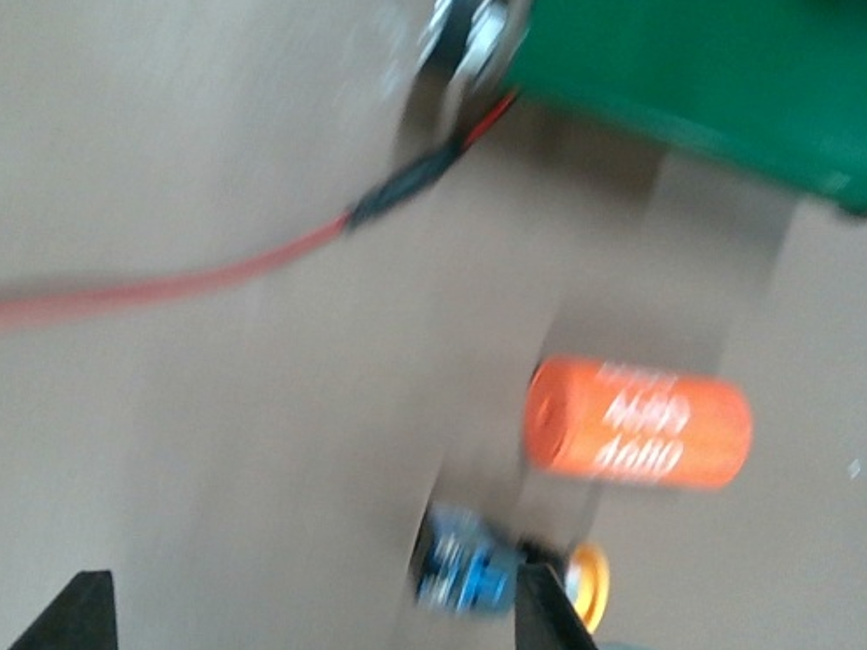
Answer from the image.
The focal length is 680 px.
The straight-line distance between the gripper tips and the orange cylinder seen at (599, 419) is 14.6 cm.
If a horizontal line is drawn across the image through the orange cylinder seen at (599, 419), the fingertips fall below it.
